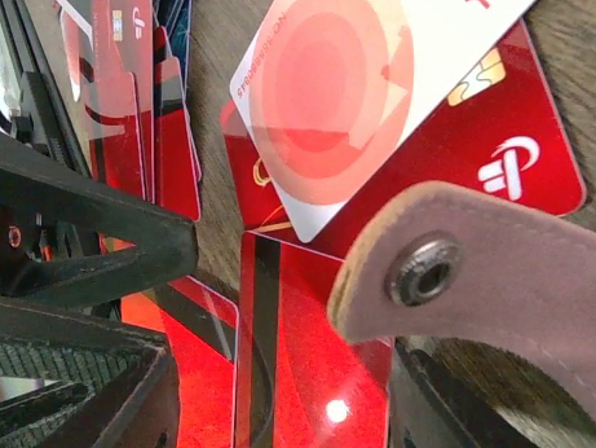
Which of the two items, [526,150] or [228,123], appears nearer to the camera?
[526,150]

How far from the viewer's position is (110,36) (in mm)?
186

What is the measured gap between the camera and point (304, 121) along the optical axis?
0.381 ft

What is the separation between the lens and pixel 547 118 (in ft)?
0.248

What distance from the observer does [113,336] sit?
0.093m

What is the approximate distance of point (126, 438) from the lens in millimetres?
69

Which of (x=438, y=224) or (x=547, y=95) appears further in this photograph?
(x=547, y=95)

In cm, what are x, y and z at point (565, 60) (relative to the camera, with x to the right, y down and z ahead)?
(3.9, -2.4, 7.4)

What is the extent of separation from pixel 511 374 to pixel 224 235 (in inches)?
3.54

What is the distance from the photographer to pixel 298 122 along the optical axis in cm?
11.8

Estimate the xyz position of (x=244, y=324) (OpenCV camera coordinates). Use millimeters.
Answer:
(-15, 28, 143)

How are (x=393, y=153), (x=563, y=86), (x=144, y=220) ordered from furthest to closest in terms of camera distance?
(x=144, y=220), (x=393, y=153), (x=563, y=86)

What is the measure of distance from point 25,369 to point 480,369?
0.262ft

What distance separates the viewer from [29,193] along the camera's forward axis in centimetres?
12.2

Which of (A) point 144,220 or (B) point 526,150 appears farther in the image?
(A) point 144,220

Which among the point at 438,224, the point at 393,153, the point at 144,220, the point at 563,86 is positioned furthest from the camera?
the point at 144,220

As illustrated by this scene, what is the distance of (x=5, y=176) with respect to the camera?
119 millimetres

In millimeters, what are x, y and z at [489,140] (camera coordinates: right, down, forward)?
(31, -14, 83)

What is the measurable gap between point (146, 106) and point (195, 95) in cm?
2.3

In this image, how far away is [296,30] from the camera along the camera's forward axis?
0.116 meters

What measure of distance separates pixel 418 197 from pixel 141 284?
4.17 inches

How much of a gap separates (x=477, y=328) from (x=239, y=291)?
8.8 cm

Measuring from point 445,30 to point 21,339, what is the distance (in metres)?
0.091
